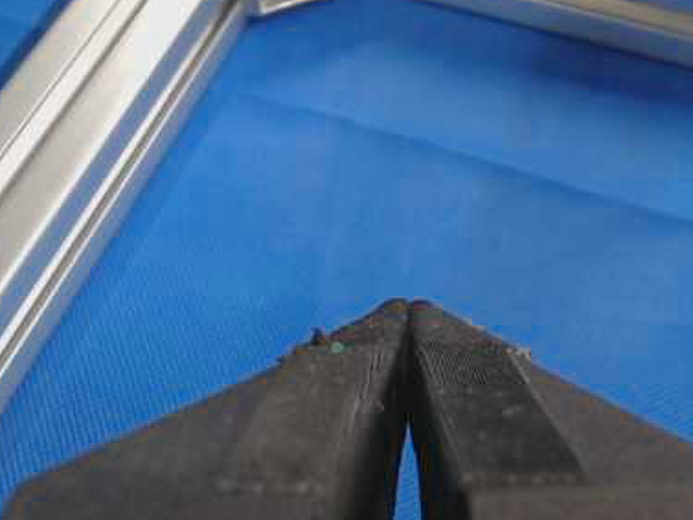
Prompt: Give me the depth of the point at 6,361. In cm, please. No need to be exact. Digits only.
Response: 25

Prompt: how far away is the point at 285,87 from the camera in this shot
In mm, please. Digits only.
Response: 317

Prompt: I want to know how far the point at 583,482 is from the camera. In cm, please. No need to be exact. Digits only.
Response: 8

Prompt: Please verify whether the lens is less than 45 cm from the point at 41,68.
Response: Yes

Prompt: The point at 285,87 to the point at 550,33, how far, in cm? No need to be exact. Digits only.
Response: 8

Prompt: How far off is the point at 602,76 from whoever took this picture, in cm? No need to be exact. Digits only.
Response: 32

